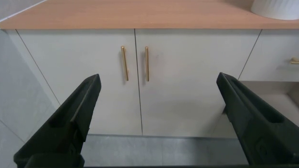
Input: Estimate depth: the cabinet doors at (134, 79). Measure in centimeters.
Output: ~60cm
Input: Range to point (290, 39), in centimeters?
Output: ~47cm
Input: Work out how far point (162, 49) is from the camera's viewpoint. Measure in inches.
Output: ~20in
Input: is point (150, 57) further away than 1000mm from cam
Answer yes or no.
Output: no
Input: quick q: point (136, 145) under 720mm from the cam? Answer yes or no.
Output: no
